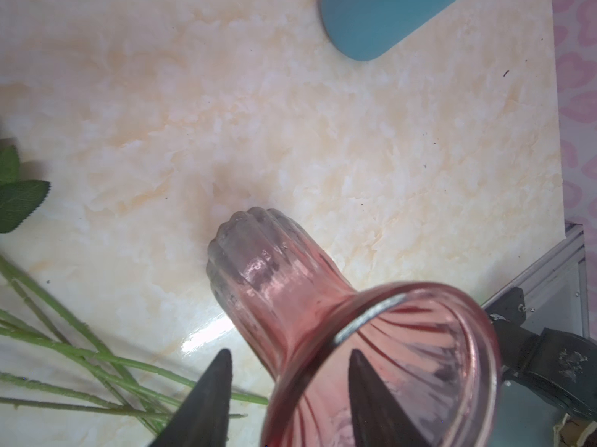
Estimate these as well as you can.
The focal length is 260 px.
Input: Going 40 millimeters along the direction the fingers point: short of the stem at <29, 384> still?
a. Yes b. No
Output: a.
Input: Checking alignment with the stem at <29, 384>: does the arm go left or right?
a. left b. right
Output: a.
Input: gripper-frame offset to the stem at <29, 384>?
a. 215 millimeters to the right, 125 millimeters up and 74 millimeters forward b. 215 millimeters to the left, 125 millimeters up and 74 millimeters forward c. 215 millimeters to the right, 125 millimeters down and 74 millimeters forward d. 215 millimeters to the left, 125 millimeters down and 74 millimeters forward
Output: d.
